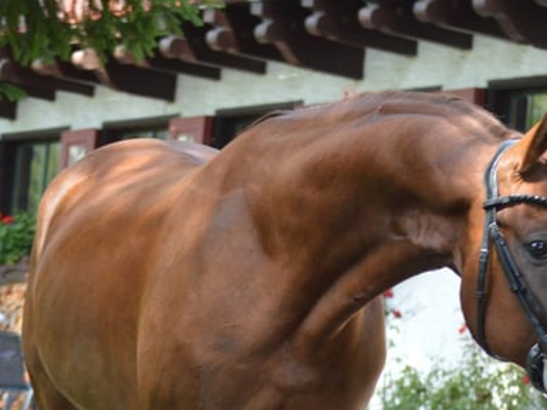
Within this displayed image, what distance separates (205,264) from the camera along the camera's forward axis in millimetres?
3406

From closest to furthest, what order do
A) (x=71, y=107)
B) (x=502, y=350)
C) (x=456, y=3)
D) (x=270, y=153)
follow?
(x=502, y=350)
(x=270, y=153)
(x=456, y=3)
(x=71, y=107)

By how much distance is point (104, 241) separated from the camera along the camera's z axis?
4.07 metres

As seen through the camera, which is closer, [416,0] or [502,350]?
[502,350]

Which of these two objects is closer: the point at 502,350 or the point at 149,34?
the point at 502,350

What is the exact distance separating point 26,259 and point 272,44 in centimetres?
479

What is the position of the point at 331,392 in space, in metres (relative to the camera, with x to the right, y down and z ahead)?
(0.13, 0.42, 3.34)

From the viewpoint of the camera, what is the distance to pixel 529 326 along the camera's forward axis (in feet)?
9.17

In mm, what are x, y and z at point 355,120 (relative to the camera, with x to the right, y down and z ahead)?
(182, -187, 3327)

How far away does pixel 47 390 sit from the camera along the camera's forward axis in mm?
4640

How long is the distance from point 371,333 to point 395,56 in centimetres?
1296

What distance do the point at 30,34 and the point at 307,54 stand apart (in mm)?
8869

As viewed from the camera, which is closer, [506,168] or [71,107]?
[506,168]

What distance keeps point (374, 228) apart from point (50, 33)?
486 centimetres

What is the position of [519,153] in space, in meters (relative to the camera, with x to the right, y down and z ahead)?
(0.47, -0.10, 2.87)

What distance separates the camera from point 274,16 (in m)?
16.1

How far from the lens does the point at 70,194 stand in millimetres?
4940

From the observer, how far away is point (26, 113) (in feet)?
69.7

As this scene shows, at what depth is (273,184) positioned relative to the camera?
3381 millimetres

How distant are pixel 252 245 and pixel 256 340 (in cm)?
23

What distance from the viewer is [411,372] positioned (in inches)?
587

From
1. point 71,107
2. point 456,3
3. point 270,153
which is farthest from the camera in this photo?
point 71,107

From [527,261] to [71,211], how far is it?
2.13 m
